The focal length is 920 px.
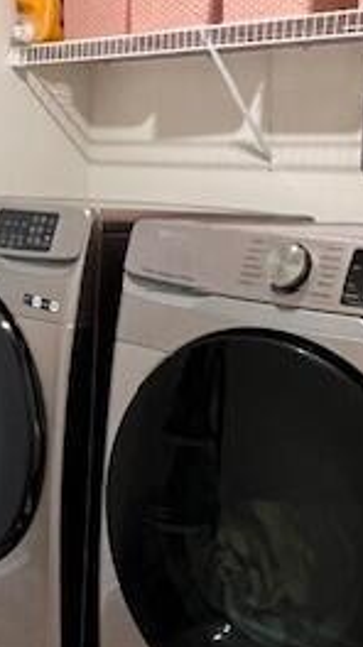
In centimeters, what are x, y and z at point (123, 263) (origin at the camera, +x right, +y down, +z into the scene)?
(-10, -10, 155)

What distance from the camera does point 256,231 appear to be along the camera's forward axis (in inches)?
51.0

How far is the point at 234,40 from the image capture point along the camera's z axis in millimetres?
2087

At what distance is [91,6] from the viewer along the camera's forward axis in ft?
7.79

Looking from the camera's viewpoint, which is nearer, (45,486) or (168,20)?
(45,486)

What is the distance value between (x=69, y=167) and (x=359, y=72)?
0.95 m

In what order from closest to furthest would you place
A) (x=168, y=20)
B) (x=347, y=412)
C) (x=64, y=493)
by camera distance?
(x=347, y=412) → (x=64, y=493) → (x=168, y=20)

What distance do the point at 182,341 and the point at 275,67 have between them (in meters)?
1.19

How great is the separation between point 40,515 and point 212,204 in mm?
1169

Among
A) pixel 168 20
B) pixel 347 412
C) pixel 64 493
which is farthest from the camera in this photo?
pixel 168 20

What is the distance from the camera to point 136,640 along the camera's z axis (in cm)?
145

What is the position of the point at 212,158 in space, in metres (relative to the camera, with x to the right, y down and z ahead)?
(0.08, -0.44, 2.48)

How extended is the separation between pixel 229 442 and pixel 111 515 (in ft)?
0.88

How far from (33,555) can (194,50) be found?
4.01 feet

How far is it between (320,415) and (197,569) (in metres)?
0.35

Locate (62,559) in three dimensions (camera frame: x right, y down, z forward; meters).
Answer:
(-0.21, 0.41, 1.57)

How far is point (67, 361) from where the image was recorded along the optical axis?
1.53 meters

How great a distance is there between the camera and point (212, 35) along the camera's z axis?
6.95 ft

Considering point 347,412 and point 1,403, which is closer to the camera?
point 347,412

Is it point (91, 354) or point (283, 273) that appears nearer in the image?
point (283, 273)

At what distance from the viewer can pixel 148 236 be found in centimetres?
142

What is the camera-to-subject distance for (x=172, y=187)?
2.58 m

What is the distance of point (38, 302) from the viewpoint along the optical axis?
5.17ft
